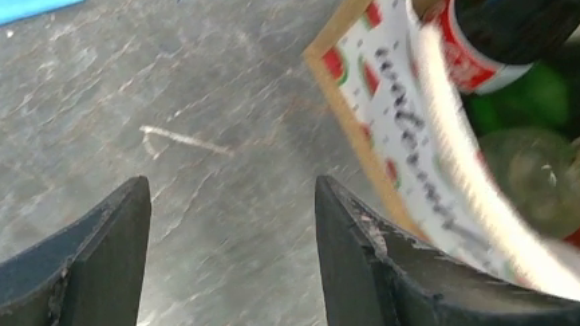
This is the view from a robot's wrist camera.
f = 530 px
[INFO] the green bottle at (x=571, y=89) camera range (inches): 11
[INFO] the green bottle at (x=571, y=89) left-right relation to gripper: right
